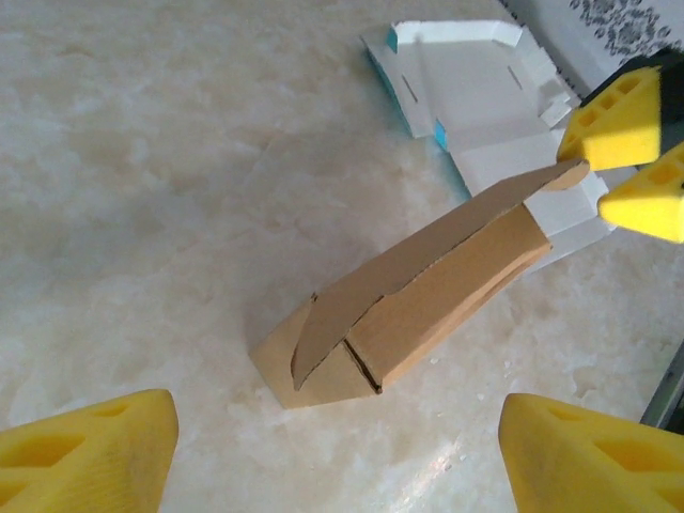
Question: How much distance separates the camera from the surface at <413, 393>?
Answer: About 35.3 cm.

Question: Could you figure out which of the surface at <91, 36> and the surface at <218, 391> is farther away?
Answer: The surface at <91, 36>.

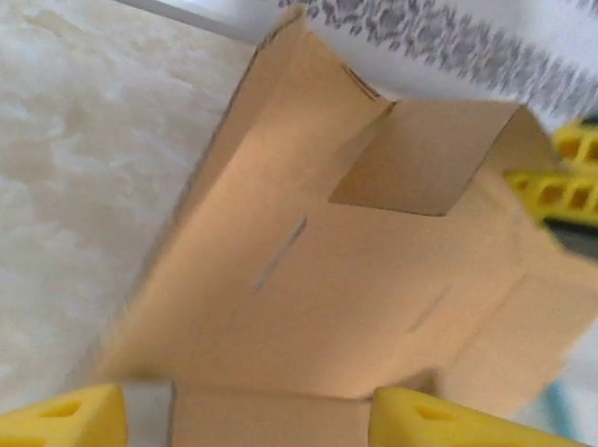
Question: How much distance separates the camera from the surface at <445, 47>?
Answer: About 63.5 cm.

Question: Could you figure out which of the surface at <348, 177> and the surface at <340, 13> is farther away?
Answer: The surface at <340, 13>.

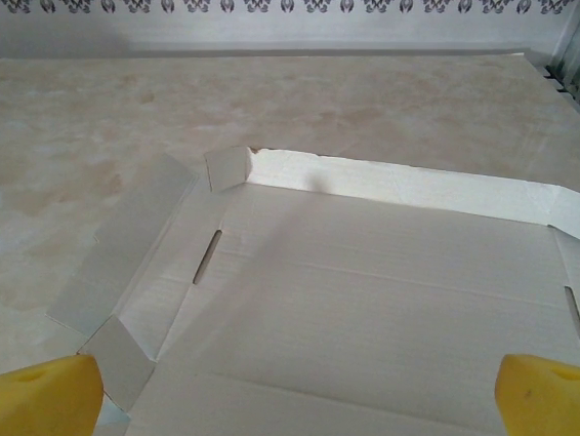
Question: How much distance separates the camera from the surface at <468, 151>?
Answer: About 29.7 cm.

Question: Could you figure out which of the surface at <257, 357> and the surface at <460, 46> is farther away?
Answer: The surface at <460, 46>.

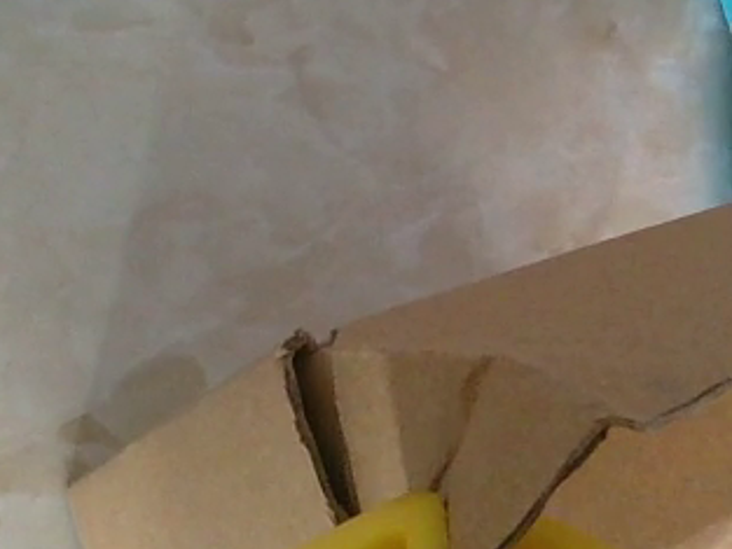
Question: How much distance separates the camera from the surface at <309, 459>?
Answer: About 12.0 cm.

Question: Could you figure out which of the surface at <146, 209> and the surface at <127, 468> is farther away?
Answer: The surface at <146, 209>.

